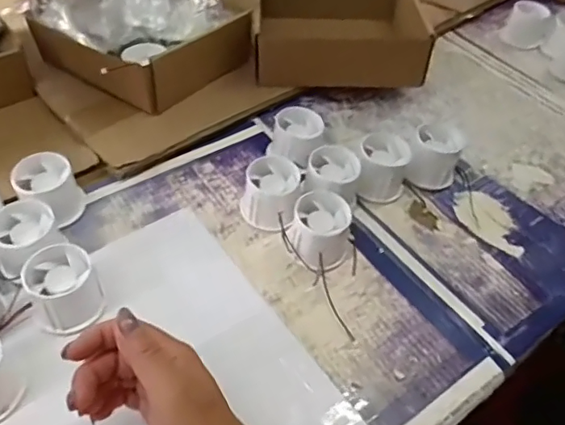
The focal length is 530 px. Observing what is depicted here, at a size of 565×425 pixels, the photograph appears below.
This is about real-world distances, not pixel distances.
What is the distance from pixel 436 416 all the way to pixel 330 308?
0.384ft

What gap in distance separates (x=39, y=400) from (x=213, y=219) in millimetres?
213

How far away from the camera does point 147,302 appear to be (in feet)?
1.496

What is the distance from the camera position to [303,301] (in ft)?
1.546

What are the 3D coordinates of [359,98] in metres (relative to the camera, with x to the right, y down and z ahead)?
(0.097, -0.145, 0.675)

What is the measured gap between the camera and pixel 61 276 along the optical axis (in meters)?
0.425

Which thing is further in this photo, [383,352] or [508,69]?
[508,69]

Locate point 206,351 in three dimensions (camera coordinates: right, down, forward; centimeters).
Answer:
(-6.3, 11.4, 44.4)

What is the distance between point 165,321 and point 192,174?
0.169m

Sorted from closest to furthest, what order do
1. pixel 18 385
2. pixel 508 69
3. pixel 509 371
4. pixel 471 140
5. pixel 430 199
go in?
pixel 18 385 < pixel 509 371 < pixel 430 199 < pixel 471 140 < pixel 508 69

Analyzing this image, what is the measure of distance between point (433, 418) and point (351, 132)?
0.330 meters

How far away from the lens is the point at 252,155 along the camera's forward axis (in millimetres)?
586

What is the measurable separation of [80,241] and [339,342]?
252 mm

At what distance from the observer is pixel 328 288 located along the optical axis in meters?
0.480

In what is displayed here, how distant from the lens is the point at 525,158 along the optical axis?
63.1cm

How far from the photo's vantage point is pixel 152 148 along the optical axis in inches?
21.61

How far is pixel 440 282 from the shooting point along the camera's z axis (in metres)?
0.499

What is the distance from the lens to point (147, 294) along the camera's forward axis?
1.513 feet

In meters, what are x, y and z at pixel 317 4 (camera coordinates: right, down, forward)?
(0.056, -0.330, 0.839)

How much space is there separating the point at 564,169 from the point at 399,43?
240mm

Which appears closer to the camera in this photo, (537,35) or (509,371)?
(509,371)

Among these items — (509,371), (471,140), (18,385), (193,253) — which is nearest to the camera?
(18,385)
